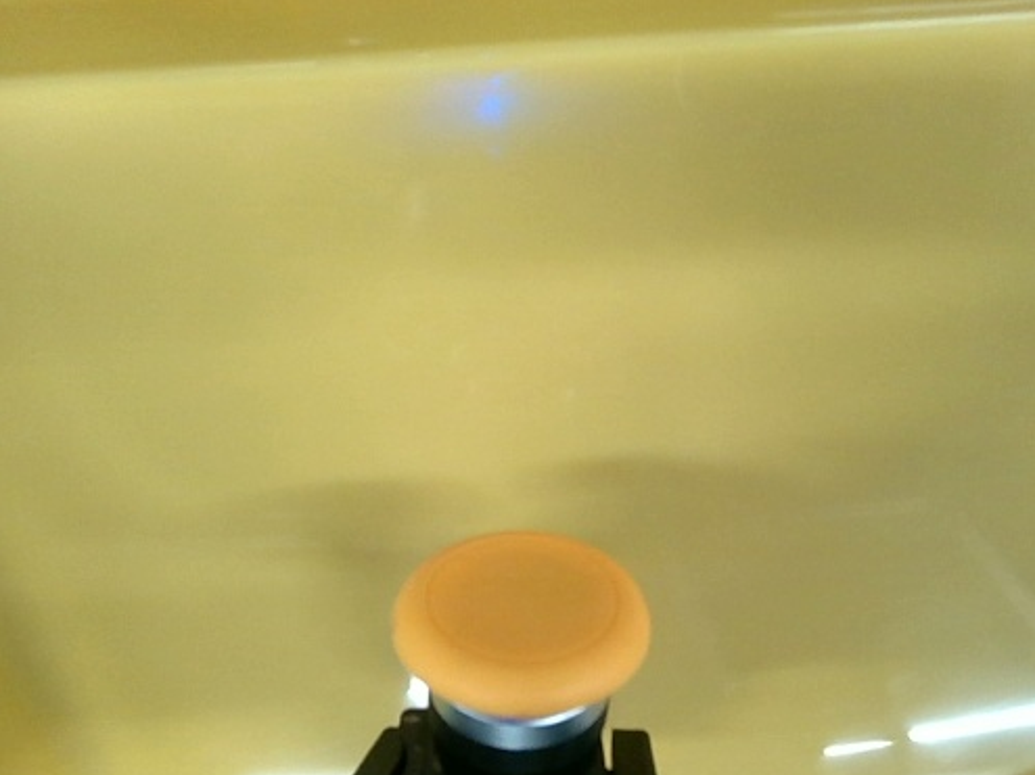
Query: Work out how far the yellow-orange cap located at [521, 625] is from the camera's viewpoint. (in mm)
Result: 126
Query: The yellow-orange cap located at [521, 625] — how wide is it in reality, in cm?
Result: 4.0
